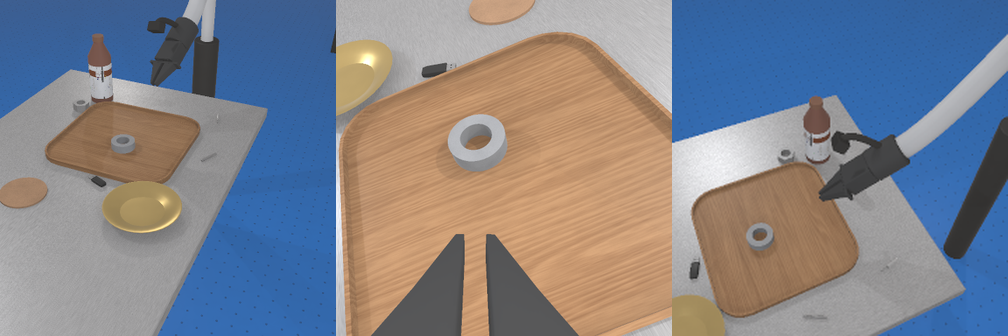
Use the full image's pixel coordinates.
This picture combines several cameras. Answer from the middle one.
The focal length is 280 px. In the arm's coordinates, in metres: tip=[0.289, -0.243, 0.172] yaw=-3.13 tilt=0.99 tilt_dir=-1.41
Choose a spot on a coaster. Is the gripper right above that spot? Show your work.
Coaster: pixel (499, 10)
Spot straight below the gripper: (506, 287)
Error right in the image ≈ 0.011 m, after correcting for the viewing angle (in raw pixels, the point is left of the landing spot)
Error up in the image ≈ 0.379 m
Image right, in the arm's axes = (cos(yaw), sin(yaw)) = (cos(-3.13), sin(-3.13)) = (-1.000, -0.012)
Image up, in the arm's axes = (-sin(yaw), cos(yaw)) = (0.012, -1.000)
Move = error right × image right + error up × image up = 0.011 × (-1.000, -0.012) + 0.379 × (0.012, -1.000) = (-0.006, -0.379) m
Goal = tip + move = (0.289, -0.243) + (-0.006, -0.379) = (0.283, -0.622) m
Distance to move = √((-0.006)² + (-0.379)²) = 0.379 m
Lined up (within 0.02 m)? 0.379 ≥ 0.02, so no
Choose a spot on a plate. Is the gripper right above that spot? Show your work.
Plate: pixel (340, 79)
Spot straight below the gripper: (506, 287)
Error right in the image ≈ -0.231 m
Error up in the image ≈ 0.291 m
Image right, in the arm's axes = (cos(yaw), sin(yaw)) = (cos(-3.13), sin(-3.13)) = (-1.000, -0.012)
Image up, in the arm's axes = (-sin(yaw), cos(yaw)) = (0.012, -1.000)
Move = error right × image right + error up × image up = -0.231 × (-1.000, -0.012) + 0.291 × (0.012, -1.000) = (0.234, -0.288) m
Goal = tip + move = (0.289, -0.243) + (0.234, -0.288) = (0.523, -0.531) m
Distance to move = √(0.234² + (-0.288)²) = 0.371 m
Lined up (within 0.02 m)? 0.371 ≥ 0.02, so no
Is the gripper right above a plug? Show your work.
Plug: pixel (436, 70)
Spot straight below the gripper: (506, 287)
Error right in the image ≈ -0.076 m
Error up in the image ≈ 0.265 m
Image right, in the arm's axes = (cos(yaw), sin(yaw)) = (cos(-3.13), sin(-3.13)) = (-1.000, -0.012)
Image up, in the arm's axes = (-sin(yaw), cos(yaw)) = (0.012, -1.000)
Move = error right × image right + error up × image up = -0.076 × (-1.000, -0.012) + 0.265 × (0.012, -1.000) = (0.079, -0.264) m
Goal = tip + move = (0.289, -0.243) + (0.079, -0.264) = (0.368, -0.507) m
Distance to move = √(0.079² + (-0.264)²) = 0.276 m
Lined up (within 0.02 m)? 0.276 ≥ 0.02, so no
